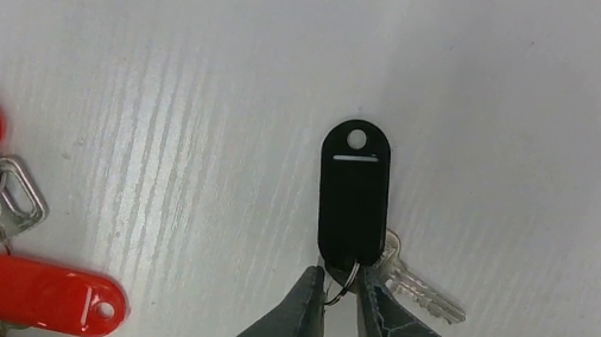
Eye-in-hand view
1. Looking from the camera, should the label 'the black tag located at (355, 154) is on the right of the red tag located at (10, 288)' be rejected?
No.
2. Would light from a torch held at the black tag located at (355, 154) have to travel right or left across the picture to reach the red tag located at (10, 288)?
Left.
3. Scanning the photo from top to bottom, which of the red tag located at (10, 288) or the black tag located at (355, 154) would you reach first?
The black tag.
